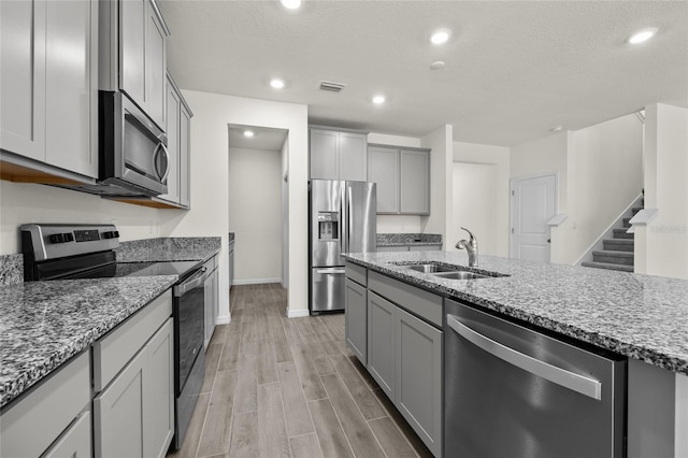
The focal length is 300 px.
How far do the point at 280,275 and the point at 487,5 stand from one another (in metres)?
5.15

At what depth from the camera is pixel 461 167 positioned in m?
5.98

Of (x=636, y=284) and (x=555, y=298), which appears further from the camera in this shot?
(x=636, y=284)

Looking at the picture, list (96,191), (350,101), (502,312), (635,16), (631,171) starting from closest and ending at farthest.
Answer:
(502,312), (96,191), (635,16), (350,101), (631,171)

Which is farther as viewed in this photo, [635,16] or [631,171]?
[631,171]

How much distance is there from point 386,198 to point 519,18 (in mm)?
2904

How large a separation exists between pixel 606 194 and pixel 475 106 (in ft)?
11.1

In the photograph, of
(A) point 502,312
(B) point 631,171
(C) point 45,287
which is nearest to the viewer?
(A) point 502,312

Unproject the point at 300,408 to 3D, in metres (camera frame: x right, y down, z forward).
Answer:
(-0.27, 1.12, 1.89)

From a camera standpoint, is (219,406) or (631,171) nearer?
(219,406)

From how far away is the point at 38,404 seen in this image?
0.59 m

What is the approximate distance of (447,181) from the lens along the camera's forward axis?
4699 millimetres

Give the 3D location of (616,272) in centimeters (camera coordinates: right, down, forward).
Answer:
(136, 22, 151)

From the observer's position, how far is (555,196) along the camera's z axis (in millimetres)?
5109

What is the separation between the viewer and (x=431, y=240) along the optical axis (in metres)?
4.93

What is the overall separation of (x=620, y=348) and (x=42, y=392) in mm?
1190

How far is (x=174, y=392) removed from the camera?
1489mm

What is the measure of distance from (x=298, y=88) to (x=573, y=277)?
3111mm

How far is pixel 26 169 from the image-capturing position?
40.3 inches

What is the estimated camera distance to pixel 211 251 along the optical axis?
2918mm

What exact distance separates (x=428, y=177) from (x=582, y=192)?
260 centimetres

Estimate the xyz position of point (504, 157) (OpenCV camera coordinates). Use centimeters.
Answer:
(322, -143, 605)

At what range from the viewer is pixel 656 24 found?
2324 millimetres
